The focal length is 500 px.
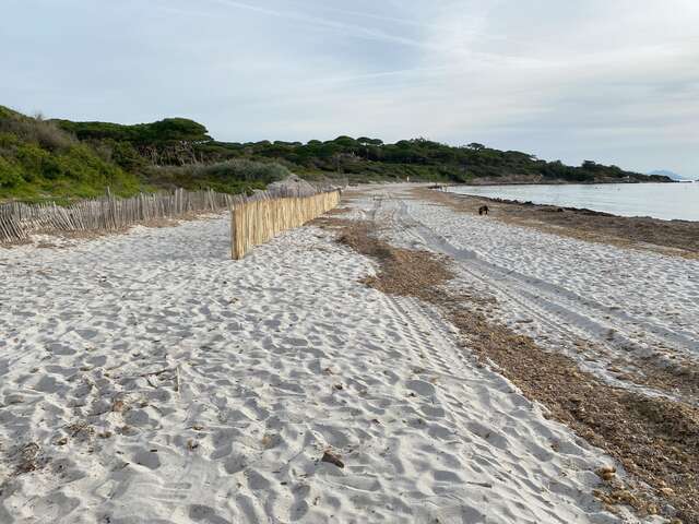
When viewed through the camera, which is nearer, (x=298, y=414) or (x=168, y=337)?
(x=298, y=414)

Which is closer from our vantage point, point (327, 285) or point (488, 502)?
point (488, 502)

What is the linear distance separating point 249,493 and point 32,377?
2544 mm

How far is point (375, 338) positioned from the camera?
5488mm

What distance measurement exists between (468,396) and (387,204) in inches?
1047

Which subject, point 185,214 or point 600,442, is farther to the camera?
point 185,214

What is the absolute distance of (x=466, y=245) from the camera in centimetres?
1355

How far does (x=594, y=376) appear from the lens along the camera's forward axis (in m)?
4.95

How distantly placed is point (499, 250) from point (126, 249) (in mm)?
8691

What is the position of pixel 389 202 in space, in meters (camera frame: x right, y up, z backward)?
(2.56, 3.83, -32.38)

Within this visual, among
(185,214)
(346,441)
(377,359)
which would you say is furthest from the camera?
(185,214)

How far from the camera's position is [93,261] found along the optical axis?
926cm

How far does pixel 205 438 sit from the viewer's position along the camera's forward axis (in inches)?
133

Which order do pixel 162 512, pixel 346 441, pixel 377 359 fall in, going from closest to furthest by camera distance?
pixel 162 512, pixel 346 441, pixel 377 359

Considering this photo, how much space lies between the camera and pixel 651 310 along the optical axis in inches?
274

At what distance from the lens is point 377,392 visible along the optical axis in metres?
4.12

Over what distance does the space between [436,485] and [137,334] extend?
370 cm

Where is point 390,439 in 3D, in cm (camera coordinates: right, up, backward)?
(28, -120, -340)

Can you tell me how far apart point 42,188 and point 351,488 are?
54.7 ft

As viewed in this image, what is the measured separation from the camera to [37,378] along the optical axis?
4.18 m

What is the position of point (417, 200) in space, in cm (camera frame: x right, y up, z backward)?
(480, 434, -3544)

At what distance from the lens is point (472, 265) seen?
35.8ft

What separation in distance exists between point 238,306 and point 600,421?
14.3 ft
